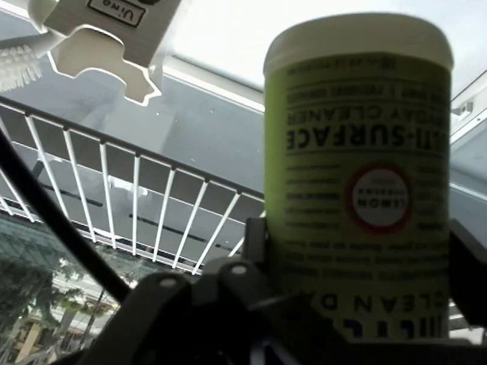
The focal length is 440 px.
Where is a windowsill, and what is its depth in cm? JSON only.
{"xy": [480, 32], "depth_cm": 53.0}
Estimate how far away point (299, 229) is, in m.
0.135
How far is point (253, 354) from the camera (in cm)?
10.4
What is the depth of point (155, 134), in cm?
84.5
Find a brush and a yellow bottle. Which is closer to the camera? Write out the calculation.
Brush: pixel (4, 68), depth: about 41.3 cm
Yellow bottle: pixel (357, 157), depth: about 12.9 cm
Comparison: 12.9 < 41.3
Closer to the camera: yellow bottle
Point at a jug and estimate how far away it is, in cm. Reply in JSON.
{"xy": [139, 34], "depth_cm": 47.3}
